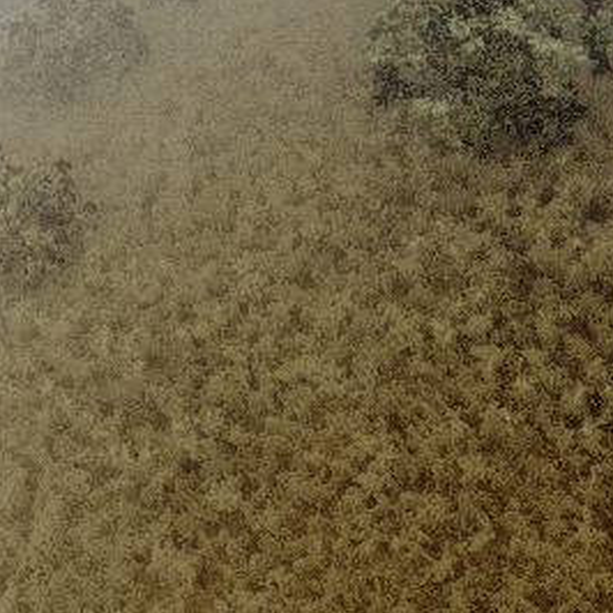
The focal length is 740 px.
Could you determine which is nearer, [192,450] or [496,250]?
[192,450]

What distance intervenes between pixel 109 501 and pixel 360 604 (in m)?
4.25

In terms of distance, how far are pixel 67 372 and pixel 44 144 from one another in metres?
8.31

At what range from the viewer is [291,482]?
11288 millimetres

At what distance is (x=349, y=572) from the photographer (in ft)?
35.0

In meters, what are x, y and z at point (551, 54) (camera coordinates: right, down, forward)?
(3.72, -3.95, 11.52)

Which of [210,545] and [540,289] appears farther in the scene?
[540,289]

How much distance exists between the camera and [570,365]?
1261 cm

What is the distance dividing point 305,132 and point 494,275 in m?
5.97

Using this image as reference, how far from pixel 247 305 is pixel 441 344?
3.79m

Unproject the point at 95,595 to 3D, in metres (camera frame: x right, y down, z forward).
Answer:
(-3.20, 4.16, 11.47)

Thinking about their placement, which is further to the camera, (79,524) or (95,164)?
(95,164)

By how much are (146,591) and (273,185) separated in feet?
28.3

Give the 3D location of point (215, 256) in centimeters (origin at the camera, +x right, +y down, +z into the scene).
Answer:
(-199, -112, 1556)

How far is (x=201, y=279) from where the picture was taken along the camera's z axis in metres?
15.3

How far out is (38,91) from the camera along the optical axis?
70.4ft

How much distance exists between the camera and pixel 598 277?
1358 cm

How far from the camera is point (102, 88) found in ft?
69.5

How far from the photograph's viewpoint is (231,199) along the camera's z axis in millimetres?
16744

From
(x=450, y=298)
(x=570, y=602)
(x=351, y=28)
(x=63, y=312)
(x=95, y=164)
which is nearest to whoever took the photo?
(x=570, y=602)

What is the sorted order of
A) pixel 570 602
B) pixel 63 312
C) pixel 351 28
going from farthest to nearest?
pixel 351 28 > pixel 63 312 > pixel 570 602

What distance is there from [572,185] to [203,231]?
732 cm

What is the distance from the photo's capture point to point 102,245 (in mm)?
16007
